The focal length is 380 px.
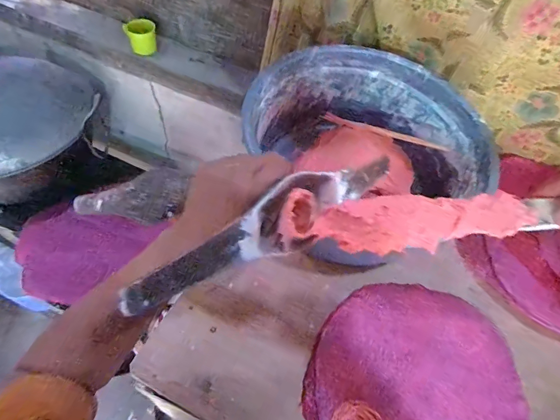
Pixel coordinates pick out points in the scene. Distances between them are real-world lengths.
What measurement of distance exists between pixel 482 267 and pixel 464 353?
16.4 centimetres

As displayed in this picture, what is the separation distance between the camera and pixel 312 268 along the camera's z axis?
0.668m

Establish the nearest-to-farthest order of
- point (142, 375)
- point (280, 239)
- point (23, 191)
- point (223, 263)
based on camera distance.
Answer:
point (223, 263) < point (280, 239) < point (142, 375) < point (23, 191)

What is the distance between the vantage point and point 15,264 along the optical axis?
3.124 ft

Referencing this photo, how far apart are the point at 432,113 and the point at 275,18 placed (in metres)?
0.377

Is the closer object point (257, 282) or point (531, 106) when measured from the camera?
point (257, 282)

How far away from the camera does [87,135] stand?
112.7 centimetres

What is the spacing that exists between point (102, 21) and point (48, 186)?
20.90 inches

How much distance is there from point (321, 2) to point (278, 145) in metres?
0.294

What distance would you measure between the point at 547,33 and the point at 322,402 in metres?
0.682

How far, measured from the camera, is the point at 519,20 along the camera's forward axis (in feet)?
2.070

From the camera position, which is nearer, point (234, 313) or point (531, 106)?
point (234, 313)

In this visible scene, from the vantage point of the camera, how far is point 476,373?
590 mm

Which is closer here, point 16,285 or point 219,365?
point 219,365

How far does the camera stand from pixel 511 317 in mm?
644

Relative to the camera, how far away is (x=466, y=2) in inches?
25.18

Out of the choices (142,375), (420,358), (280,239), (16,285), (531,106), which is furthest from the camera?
(16,285)

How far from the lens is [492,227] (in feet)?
0.846

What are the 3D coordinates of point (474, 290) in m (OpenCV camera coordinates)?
(0.346, 0.144, 0.678)

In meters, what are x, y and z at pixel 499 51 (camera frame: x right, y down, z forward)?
(0.389, -0.282, 0.677)

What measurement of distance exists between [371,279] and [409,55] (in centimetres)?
44.8

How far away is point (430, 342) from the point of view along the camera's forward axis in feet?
2.005

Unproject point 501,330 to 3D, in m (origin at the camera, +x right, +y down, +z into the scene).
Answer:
(0.373, 0.203, 0.642)
